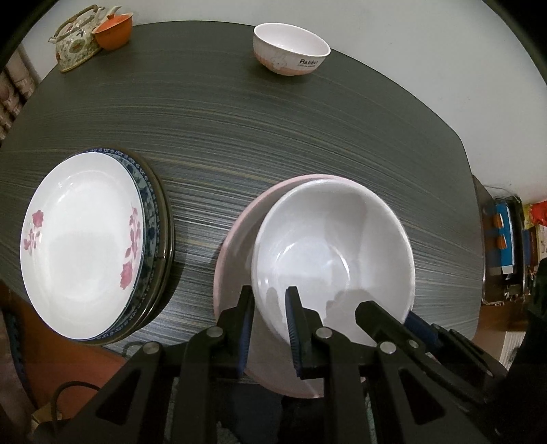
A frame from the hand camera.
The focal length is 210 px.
* **point x=377, y=223 depth value:** 14 cm
* **farther from viewpoint point x=286, y=61 vs point x=204, y=336:** point x=286, y=61
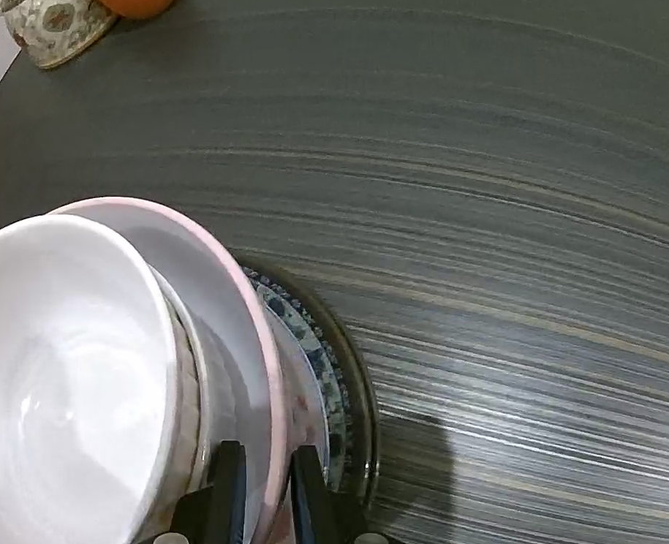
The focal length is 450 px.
* **point x=67, y=32 depth value:** 35 cm
* **farther from viewpoint point x=320, y=250 vs point x=569, y=25:** point x=569, y=25
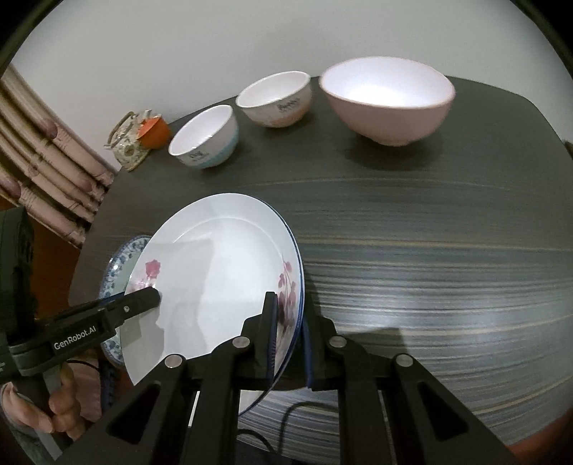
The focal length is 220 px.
* **point x=434, y=184 depth value:** 19 cm
* **farther from viewpoint point x=151, y=311 vs point x=434, y=152:** point x=434, y=152
